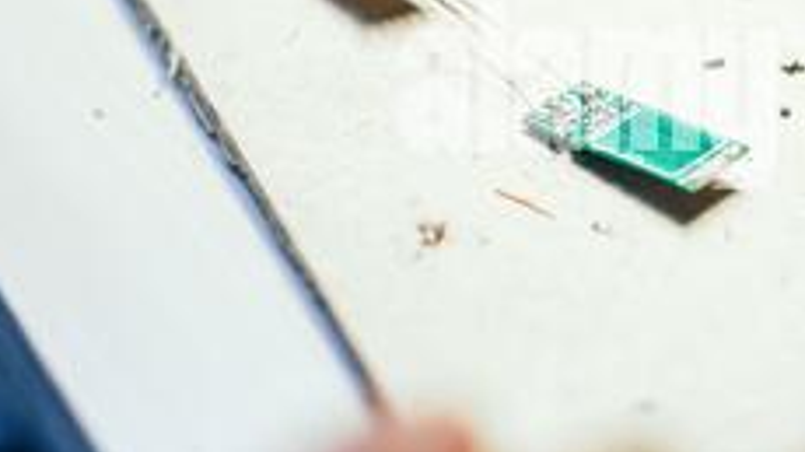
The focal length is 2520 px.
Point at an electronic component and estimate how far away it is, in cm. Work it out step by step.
Position in the image: (635, 138)
Endpoints: (530, 113), (740, 159)
Span in the image = √((740 − 530)² + (159 − 113)²) = 215 px
True span ≈ 3.3 cm
Distance = focal length × true span ÷ span in the image = 2520 × 3.3 ÷ 215 = 38.7 cm
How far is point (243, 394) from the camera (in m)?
0.35
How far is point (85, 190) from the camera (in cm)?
37.9
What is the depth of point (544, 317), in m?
0.36
